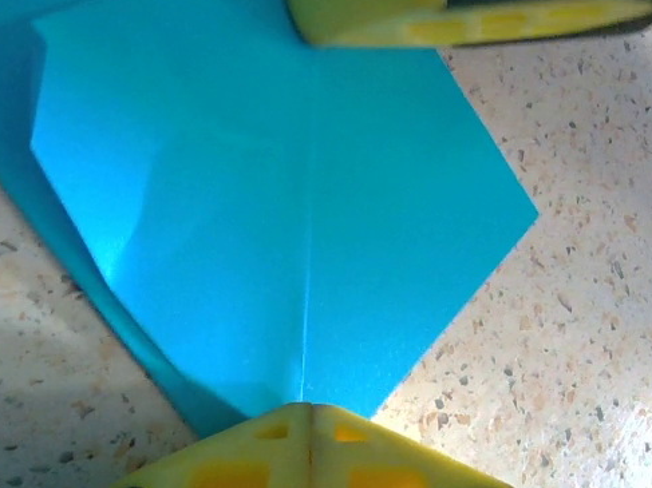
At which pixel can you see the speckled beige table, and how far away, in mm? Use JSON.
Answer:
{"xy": [624, 328], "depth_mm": 149}

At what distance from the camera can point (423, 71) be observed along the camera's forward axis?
0.124 metres

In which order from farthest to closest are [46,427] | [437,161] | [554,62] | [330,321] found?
1. [554,62]
2. [437,161]
3. [330,321]
4. [46,427]

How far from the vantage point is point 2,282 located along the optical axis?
0.077 metres

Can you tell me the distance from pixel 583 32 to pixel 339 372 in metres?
0.078

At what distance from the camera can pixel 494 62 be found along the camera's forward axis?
14.1cm

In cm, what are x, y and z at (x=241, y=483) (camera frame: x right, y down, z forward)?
(-1.2, 3.3, 7.1)

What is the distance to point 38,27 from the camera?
0.079m

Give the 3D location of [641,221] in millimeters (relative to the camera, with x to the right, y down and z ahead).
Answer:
(96, -7, 162)

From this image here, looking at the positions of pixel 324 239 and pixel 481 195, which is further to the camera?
pixel 481 195

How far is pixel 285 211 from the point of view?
0.099 meters

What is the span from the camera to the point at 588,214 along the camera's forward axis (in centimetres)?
15.0

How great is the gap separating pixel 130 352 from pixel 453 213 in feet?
0.252

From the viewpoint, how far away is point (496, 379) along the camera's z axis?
0.122 meters

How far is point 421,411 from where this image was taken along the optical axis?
110 mm

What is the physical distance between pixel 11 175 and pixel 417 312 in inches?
3.17

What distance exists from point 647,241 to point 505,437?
0.084m

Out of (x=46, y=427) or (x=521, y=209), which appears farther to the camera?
(x=521, y=209)
